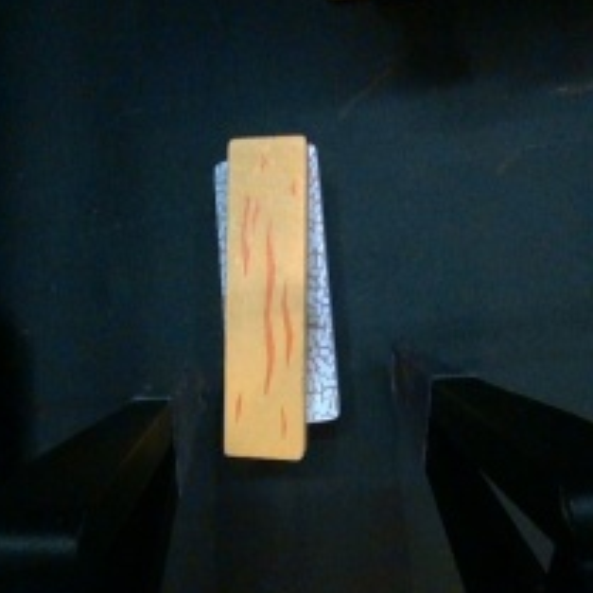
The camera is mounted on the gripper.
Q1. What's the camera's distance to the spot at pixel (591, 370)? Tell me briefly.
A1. Depth: 12.9 centimetres.

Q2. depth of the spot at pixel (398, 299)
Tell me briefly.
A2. Somewhere near 13.7 centimetres.

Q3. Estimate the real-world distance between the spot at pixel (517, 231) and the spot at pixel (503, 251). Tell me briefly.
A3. Just about 0.6 centimetres.

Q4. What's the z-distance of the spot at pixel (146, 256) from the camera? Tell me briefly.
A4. About 14.8 centimetres from the camera.

